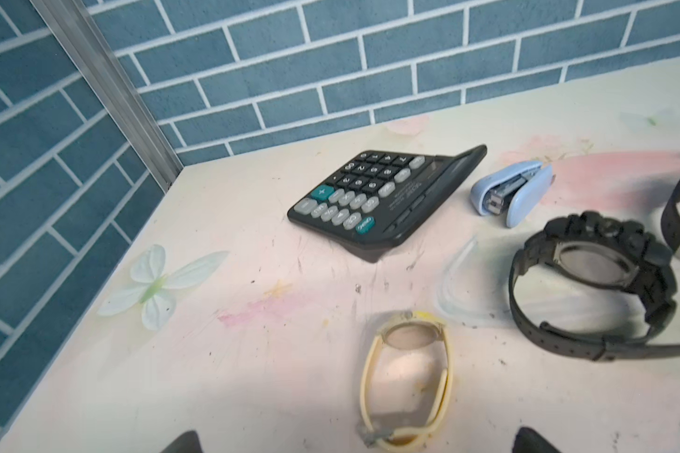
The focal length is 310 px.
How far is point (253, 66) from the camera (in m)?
0.391
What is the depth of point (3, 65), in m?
0.303
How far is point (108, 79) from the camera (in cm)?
38.4
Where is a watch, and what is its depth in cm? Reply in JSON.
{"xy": [602, 251], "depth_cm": 16.6}
